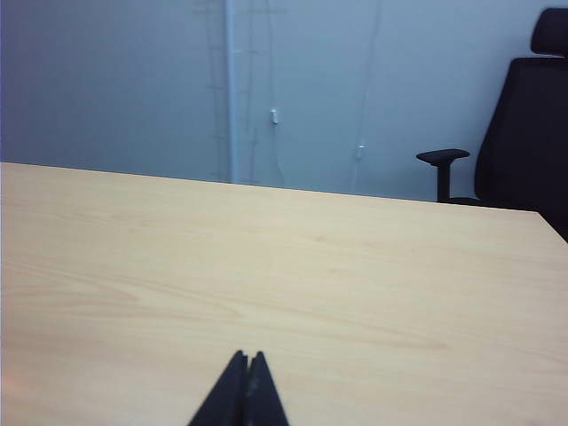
### I'm trying to figure out how much farther back the spot at (503, 134) is than the spot at (70, 265). Any idea?
~3.7 ft.

### Please tell me the depth of the spot at (287, 22) as seen from the camera.
~5.9 ft.

### Camera-wise, the spot at (476, 19) or the spot at (358, 361), which is closer?
The spot at (358, 361).

### How far off is the spot at (323, 96) from whoever took this picture?
~6.2 ft.

### What's the distance between the spot at (476, 19) and the spot at (287, 22)?
~2.6 ft.

### Say whether the spot at (275, 147) is located less than 20 ft from the camera that shot this. Write 1 for yes and 0 for no.
1

### The spot at (323, 96) and the spot at (275, 147): distance?
~1.1 ft.

